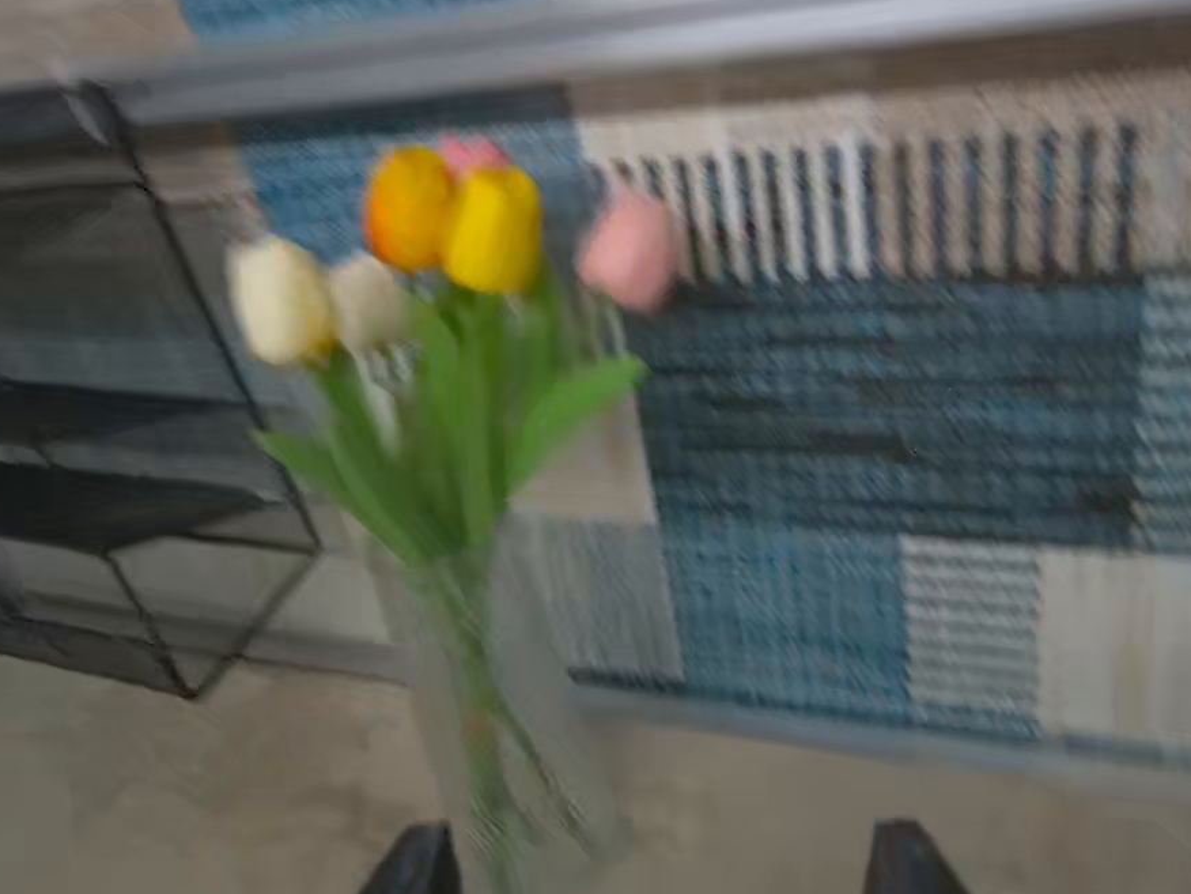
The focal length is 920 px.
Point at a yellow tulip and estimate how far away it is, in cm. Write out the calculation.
Location: (491, 260)
Endpoints: (490, 293), (498, 170)
Apparent span = √((498 − 490)² + (293 − 170)²) = 123 px
Real span ≈ 4.2 cm
Distance from the camera = focal length × real span ÷ apparent span = 920 × 4.2 ÷ 123 = 31.4 cm
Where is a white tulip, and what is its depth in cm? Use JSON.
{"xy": [283, 300], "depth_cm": 33.3}
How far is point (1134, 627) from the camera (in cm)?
46.9
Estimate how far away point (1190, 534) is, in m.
0.439
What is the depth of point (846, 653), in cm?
54.2
